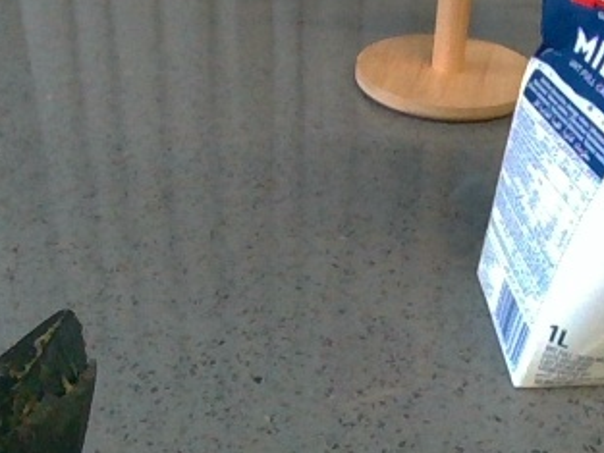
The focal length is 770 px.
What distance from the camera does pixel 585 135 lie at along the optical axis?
0.262 metres

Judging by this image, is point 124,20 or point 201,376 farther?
point 124,20

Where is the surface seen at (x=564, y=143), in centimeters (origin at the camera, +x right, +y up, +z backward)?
(9.5, 3.0, -27.4)

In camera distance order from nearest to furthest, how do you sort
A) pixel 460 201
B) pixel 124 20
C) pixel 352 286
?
pixel 352 286 < pixel 460 201 < pixel 124 20

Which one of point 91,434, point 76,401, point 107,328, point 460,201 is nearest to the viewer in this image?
point 76,401

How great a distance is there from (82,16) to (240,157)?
283mm

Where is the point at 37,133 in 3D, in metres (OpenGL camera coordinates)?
(-0.160, 0.056, -0.468)

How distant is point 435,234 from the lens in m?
0.386

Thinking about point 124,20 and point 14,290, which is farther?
point 124,20

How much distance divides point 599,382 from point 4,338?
9.30 inches

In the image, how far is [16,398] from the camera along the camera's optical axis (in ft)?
0.268

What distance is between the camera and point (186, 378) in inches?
11.89

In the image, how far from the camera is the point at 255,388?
0.299 metres

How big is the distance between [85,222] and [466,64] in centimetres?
28.9

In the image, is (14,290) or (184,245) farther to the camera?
(184,245)

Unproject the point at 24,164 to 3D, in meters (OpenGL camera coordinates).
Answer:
(-0.156, 0.035, -0.437)

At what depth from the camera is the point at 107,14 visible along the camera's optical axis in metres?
0.645

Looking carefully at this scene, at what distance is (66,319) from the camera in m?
0.097

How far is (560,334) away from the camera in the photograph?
27.9 centimetres

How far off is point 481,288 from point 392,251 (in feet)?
0.154

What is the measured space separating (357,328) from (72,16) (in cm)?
44.2

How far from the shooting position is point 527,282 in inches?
11.64

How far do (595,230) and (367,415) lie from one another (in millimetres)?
105
